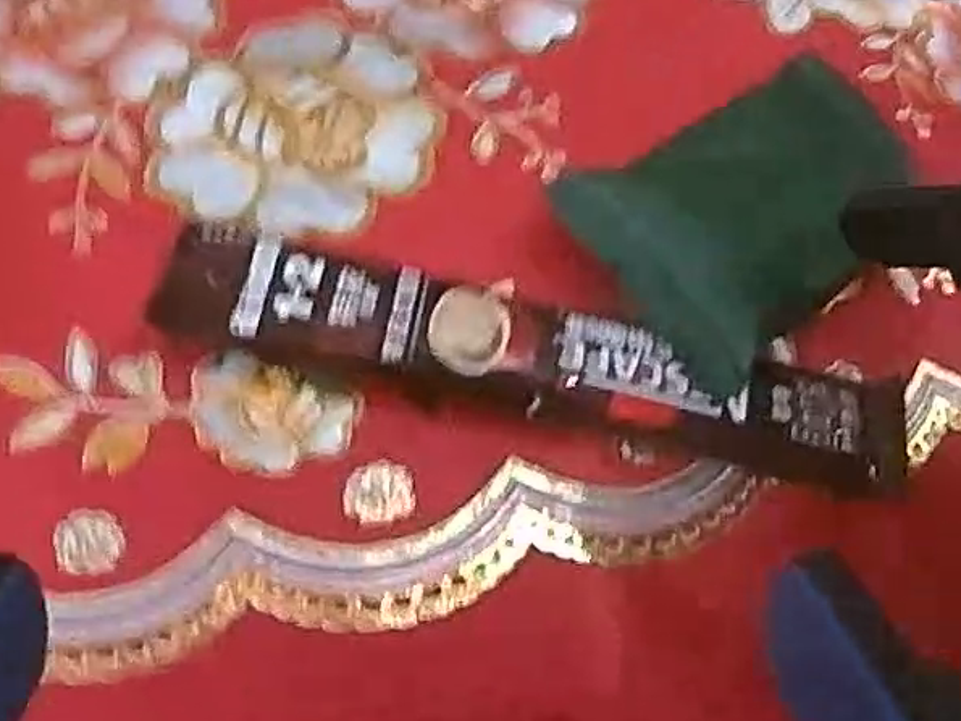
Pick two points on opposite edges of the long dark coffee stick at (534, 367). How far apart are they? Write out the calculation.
Real size ≈ 2.1 cm
Edge pixels: (524, 417), (548, 306)
Size in the image = √((548 - 524)² + (417 - 306)²) = 114 px
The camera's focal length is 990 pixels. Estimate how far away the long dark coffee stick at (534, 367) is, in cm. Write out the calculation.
Distance = focal length × real size / size in the image = 990 × 2.1 / 114 = 18.2 cm
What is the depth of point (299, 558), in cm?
16.6
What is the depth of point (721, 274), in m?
0.182
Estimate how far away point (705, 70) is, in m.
0.227
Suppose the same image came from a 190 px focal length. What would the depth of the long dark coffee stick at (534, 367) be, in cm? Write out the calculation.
Distance = focal length × real size / size in the image = 190 × 2.1 / 114 = 3.5 cm
